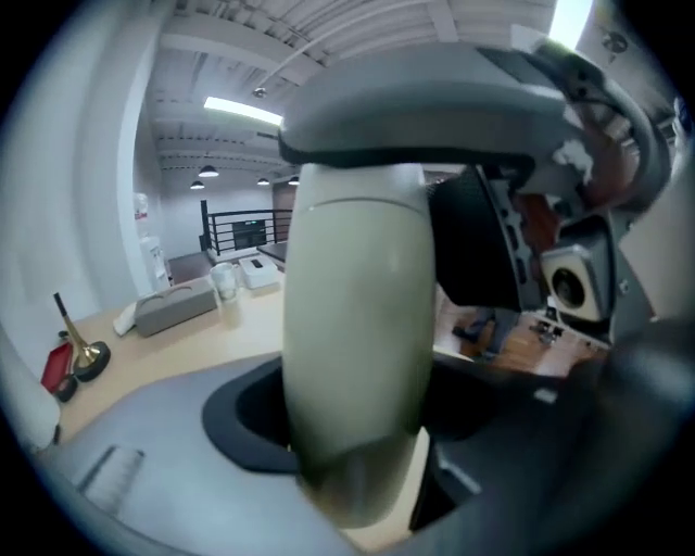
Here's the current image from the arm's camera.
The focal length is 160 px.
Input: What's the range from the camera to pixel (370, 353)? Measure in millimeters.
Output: 49
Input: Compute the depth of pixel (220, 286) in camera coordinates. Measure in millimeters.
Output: 420
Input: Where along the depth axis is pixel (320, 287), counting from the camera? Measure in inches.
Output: 2.1
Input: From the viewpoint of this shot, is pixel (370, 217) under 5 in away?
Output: Yes
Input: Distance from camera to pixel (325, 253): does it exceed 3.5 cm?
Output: Yes
